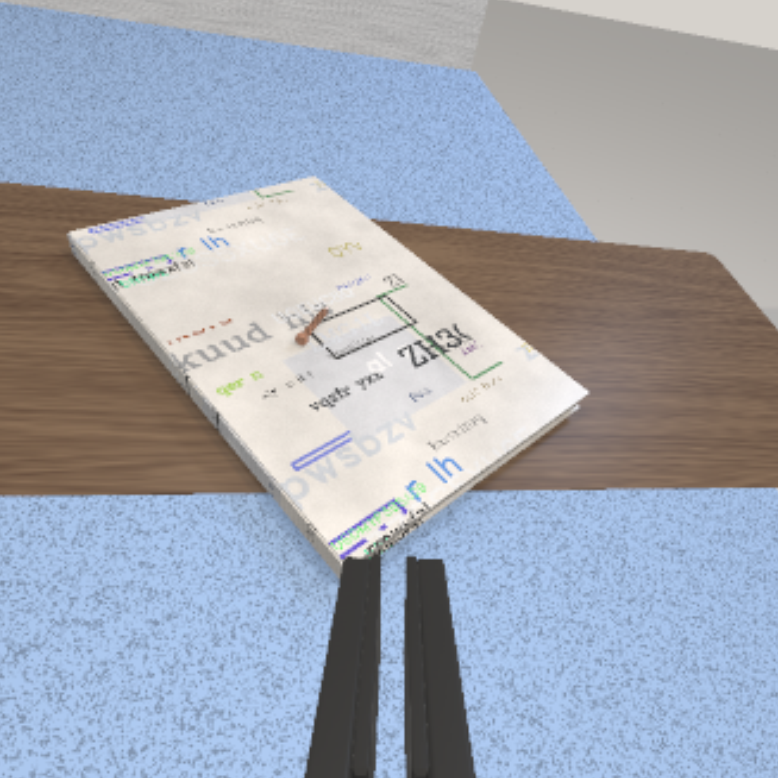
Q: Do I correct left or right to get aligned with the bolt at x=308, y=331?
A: Left
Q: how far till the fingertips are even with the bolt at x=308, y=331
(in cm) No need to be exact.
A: 21cm
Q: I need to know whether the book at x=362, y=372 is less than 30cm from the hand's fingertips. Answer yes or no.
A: Yes
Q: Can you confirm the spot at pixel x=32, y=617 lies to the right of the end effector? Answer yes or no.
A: No
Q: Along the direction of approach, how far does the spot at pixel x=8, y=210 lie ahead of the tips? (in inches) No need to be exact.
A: 11in
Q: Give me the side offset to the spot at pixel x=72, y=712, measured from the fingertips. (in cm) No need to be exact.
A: 10cm to the left
